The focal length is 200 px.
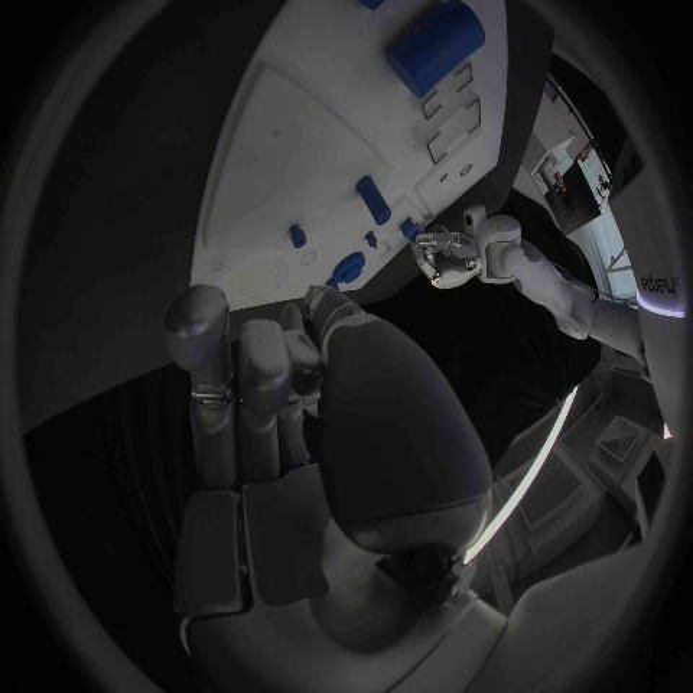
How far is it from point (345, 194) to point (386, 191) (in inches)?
2.78

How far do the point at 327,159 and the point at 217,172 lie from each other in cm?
7.4

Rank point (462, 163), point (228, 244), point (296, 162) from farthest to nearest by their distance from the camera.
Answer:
point (462, 163) > point (228, 244) > point (296, 162)

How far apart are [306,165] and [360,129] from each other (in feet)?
0.165

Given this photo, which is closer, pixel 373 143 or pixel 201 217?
pixel 201 217

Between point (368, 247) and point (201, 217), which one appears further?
point (368, 247)

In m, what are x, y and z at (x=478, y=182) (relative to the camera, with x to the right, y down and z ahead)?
(0.273, -0.258, 0.272)

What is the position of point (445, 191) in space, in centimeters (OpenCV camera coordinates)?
(16.2, -19.2, 23.8)

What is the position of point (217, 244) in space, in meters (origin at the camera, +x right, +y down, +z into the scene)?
(-0.091, -0.059, 0.117)

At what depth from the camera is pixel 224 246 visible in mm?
122

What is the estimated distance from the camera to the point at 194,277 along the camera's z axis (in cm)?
14.2

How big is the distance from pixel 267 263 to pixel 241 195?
0.092m

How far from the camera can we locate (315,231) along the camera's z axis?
0.578 ft

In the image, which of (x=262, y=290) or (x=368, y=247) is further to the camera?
(x=368, y=247)

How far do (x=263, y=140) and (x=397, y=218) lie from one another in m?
0.222

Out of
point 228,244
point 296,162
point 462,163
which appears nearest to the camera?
point 296,162

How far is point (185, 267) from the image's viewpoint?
0.430ft

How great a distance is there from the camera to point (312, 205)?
14.3 centimetres

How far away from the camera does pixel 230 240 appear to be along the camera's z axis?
12.2 cm

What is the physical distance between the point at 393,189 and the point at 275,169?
15.2 cm

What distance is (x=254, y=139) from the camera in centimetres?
7.5

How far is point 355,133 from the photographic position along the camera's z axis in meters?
0.107

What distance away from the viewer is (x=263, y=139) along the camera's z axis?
0.255ft
